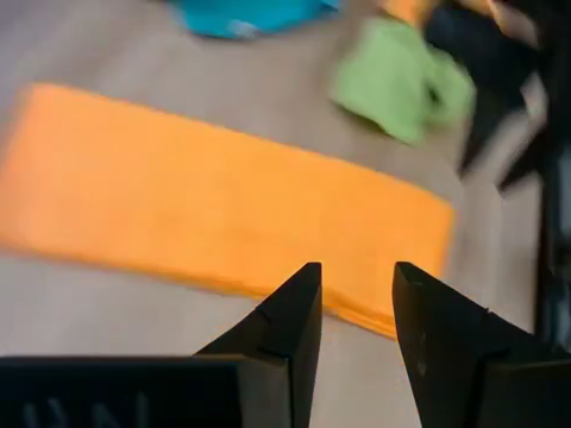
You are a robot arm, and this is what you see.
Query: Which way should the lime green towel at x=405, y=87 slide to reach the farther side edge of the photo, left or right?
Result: Left
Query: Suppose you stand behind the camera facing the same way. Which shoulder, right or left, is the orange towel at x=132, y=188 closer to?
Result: Left
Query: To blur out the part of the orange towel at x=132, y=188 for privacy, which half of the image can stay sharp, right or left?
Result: Right
